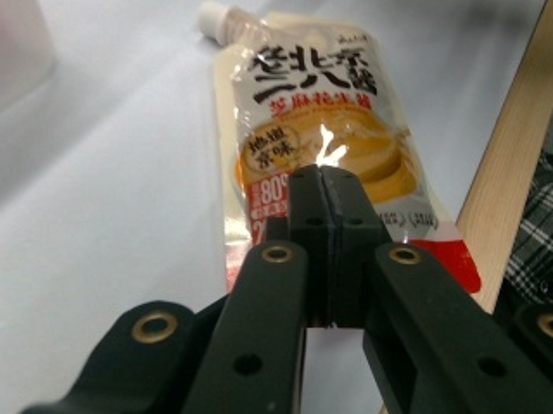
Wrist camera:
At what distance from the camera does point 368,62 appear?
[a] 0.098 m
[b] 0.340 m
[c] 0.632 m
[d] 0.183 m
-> [d]
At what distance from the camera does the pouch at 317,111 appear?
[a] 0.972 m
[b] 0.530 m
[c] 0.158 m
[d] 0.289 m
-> [c]
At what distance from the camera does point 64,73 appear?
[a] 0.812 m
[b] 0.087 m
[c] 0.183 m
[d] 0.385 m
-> [c]
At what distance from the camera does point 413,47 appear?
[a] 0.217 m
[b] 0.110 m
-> [a]
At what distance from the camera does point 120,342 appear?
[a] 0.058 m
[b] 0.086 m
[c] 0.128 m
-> [a]
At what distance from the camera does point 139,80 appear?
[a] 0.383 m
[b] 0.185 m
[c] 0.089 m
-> [b]
